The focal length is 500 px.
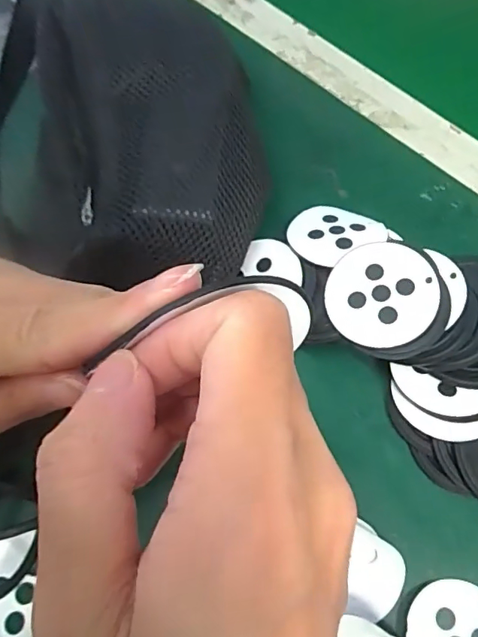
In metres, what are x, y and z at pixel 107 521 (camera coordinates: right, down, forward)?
(-0.023, 0.036, 0.091)

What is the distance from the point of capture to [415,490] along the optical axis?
27.4cm

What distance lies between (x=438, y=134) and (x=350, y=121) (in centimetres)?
6.4

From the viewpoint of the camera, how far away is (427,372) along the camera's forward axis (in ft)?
0.91

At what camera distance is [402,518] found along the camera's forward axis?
0.27m

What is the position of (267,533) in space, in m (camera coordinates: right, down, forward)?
(0.005, 0.036, 0.083)

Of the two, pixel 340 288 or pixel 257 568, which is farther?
pixel 340 288

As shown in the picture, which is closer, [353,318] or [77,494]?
[77,494]

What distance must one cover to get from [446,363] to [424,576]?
114 millimetres

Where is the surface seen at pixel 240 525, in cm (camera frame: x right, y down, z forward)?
(0.1, 3.4, 8.2)

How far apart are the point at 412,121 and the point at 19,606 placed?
1.280 feet

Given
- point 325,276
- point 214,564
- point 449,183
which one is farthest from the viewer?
point 449,183

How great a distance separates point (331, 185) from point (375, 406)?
0.513ft

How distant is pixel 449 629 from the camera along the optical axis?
248 millimetres

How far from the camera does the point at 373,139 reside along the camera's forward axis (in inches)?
14.00

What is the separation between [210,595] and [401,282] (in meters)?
0.23

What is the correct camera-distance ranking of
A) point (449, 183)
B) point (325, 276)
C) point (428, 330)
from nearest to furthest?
1. point (428, 330)
2. point (325, 276)
3. point (449, 183)

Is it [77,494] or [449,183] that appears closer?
[77,494]

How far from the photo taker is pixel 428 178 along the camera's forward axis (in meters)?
0.34

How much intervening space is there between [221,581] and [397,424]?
0.728 feet

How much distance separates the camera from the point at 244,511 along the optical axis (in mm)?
82

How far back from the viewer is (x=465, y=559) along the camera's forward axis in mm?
261

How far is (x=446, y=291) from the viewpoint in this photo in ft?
0.89
